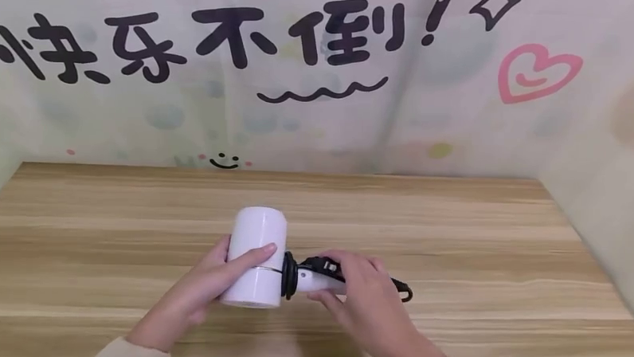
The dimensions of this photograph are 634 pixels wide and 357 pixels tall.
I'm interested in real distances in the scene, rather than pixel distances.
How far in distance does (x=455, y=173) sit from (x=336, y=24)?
1.546ft

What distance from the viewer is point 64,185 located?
64.6cm

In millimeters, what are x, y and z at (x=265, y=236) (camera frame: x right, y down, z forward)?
(-60, 74, 447)

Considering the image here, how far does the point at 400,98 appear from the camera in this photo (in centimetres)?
60.8

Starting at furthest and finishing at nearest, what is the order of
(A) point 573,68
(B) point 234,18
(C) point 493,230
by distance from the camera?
(C) point 493,230, (A) point 573,68, (B) point 234,18

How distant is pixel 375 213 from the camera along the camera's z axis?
683 mm

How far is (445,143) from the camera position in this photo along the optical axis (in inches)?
29.13

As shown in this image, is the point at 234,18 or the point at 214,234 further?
the point at 214,234

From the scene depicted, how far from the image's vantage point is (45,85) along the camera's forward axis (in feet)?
1.746

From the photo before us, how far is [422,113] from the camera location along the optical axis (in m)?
0.657

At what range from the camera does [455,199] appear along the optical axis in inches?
29.36

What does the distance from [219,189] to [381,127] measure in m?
0.309

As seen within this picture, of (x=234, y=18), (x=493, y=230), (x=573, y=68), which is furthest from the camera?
(x=493, y=230)

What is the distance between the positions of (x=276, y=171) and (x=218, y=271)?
352 mm

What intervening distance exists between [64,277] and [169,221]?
165 millimetres

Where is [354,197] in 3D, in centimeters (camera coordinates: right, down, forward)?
(6.7, 3.7, 70.3)

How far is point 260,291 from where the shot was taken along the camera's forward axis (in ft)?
1.396

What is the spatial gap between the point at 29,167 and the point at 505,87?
2.795ft

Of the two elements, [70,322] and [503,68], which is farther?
[503,68]

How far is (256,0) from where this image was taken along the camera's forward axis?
45.9 cm

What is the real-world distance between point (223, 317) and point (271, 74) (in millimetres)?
383

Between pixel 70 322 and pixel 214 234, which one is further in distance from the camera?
pixel 214 234

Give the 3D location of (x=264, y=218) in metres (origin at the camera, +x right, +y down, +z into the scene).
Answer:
(-0.063, 0.052, 0.456)
